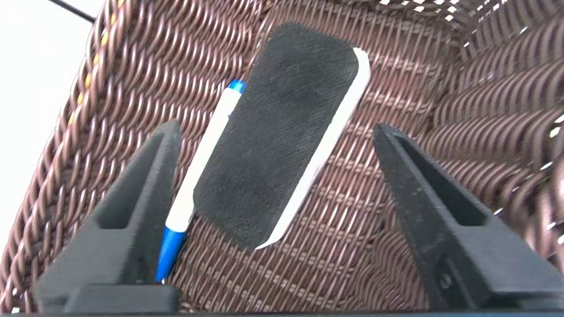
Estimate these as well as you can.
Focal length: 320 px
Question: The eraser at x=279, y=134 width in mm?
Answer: 60

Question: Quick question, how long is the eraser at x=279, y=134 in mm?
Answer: 124

